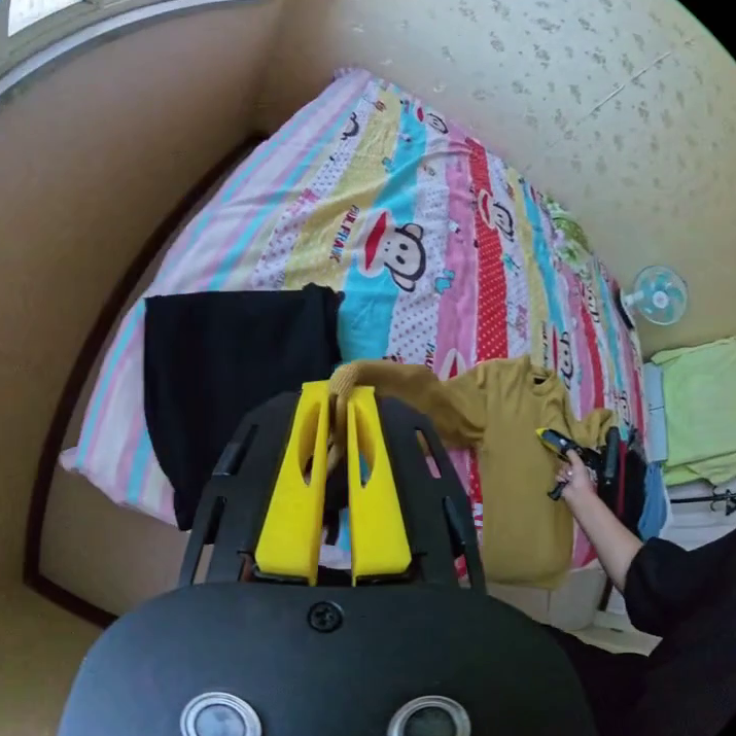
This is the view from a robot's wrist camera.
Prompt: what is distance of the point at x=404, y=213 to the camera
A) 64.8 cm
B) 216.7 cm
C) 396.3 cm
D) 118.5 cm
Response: A) 64.8 cm

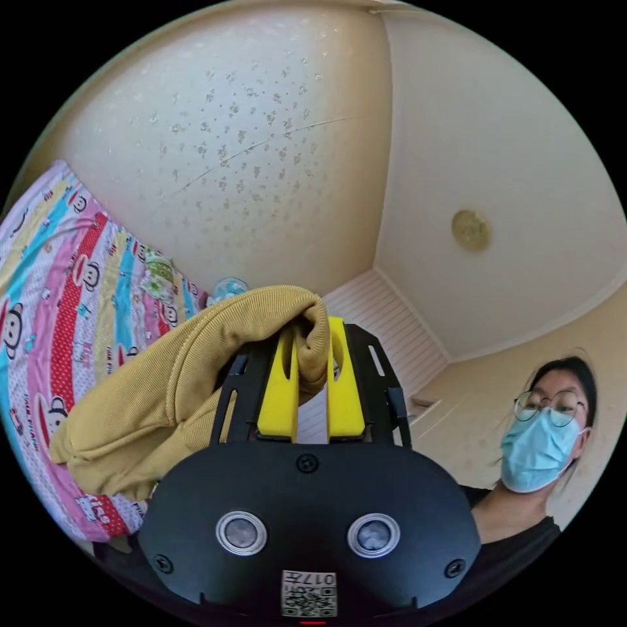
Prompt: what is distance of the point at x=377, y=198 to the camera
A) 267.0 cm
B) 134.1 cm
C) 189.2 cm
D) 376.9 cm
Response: C) 189.2 cm

